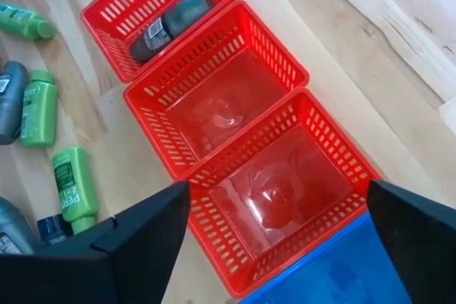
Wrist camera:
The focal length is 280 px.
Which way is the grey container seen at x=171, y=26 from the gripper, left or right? left
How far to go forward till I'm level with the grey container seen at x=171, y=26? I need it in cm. ~24.6 centimetres
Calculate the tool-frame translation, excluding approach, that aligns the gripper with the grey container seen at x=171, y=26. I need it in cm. left by 11.0 centimetres and up by 7.5 centimetres
